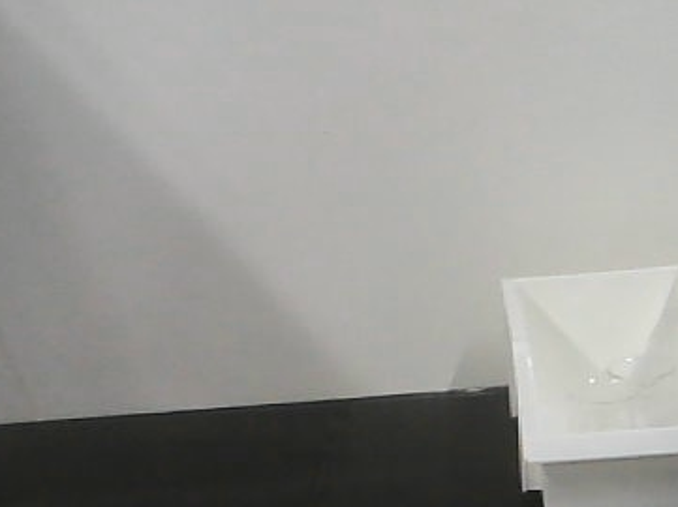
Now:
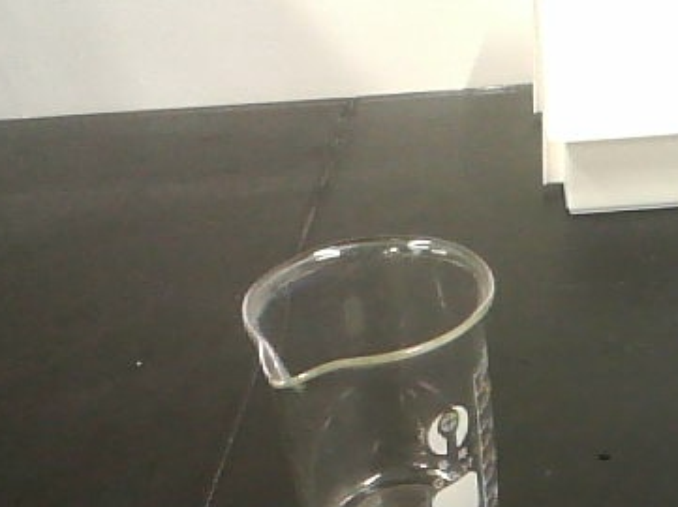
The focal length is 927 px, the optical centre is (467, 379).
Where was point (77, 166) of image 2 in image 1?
[88, 470]
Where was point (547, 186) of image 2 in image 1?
[526, 493]
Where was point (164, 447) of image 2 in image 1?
out of view
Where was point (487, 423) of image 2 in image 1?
out of view
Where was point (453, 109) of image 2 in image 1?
[438, 411]
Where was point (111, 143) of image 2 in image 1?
[121, 446]
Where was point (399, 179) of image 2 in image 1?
[389, 483]
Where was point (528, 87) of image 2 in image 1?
[505, 390]
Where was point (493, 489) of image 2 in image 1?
out of view
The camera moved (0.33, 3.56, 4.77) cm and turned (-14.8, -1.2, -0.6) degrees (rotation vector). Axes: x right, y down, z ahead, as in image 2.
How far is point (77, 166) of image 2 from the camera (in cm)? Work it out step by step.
Same point in image 1: (88, 470)
Lens distortion: small
Corrected for the turn = (88, 470) rotated by (14.8, 1.2, 0.6) degrees = (108, 225)
Shift in y = 225 - 166 = 59 px
Pixels from centre = 225 - 379 = -154 px
Depth = (focal length · move down - pixels from centre · move ahead) / shift = (927 · 3.56 - (-154) · 4.77) / 59 = (3300.12 - (-734.58)) / 59 = 4034.7 / 59 = 68.4 cm
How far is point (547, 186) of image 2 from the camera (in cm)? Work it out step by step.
Same point in image 1: (526, 493)
Lens distortion: small
Corrected for the turn = (526, 493) rotated by (14.8, 1.2, 0.6) degrees = (546, 253)
Shift in y = 253 - 186 = 67 px
Pixels from centre = 253 - 379 = -126 px
Depth = (focal length · move down - pixels from centre · move ahead) / shift = (927 · 3.56 - (-126) · 4.77) / 67 = (3300.12 - (-601.02)) / 67 = 3901.14 / 67 = 58.2 cm
